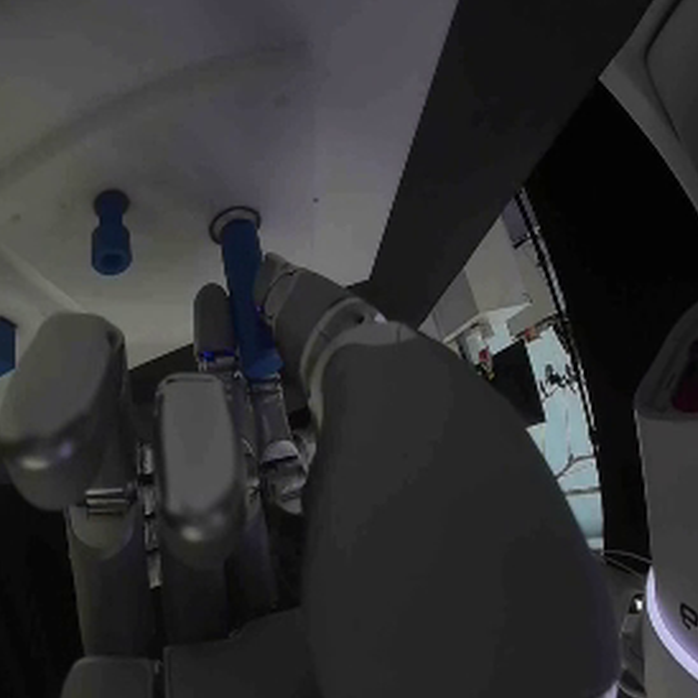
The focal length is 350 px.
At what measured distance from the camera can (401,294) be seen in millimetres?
320

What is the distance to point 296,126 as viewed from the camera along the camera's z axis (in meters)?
0.112

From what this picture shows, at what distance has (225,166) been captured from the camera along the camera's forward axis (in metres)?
0.112

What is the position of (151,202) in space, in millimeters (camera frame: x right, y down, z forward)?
(-70, -44, 109)

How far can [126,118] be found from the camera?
7.9 centimetres

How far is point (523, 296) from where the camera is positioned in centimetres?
164.7

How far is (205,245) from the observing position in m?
0.144

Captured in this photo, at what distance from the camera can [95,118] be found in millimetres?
75

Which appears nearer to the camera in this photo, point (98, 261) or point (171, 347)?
point (98, 261)

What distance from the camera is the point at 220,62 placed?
8.2 centimetres

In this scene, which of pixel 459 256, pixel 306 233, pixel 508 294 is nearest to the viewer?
pixel 306 233

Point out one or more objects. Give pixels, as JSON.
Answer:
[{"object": "blue peg", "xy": [245, 289]}]

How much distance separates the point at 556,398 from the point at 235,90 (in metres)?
3.870

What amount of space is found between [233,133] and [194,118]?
1.4 centimetres

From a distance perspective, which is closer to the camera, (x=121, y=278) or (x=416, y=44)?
(x=416, y=44)

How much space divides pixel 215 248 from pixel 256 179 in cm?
3.8

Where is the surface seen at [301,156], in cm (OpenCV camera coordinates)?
(-1.7, -5.9, 12.5)

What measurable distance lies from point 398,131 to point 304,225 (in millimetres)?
57
